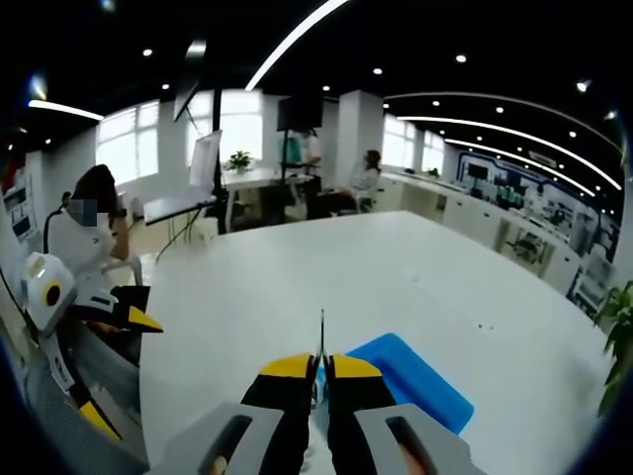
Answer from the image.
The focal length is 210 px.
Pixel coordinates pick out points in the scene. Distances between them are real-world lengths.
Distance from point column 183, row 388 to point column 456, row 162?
about 7719 millimeters

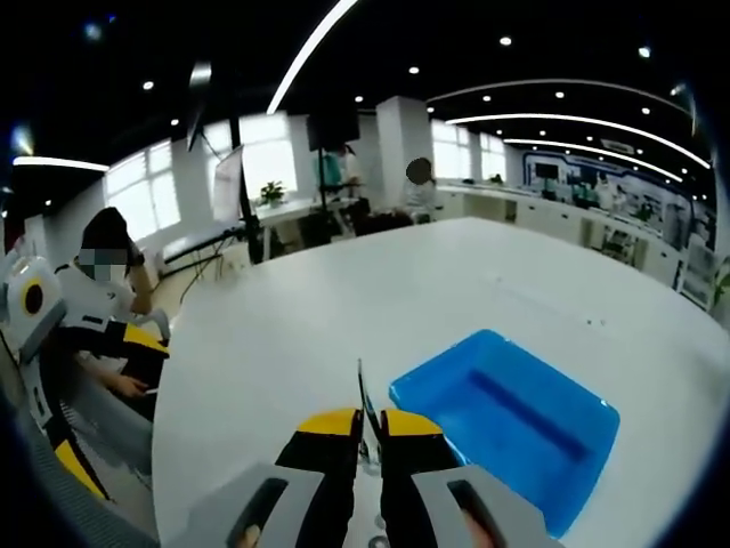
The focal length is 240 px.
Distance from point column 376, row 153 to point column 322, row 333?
about 4807 millimeters

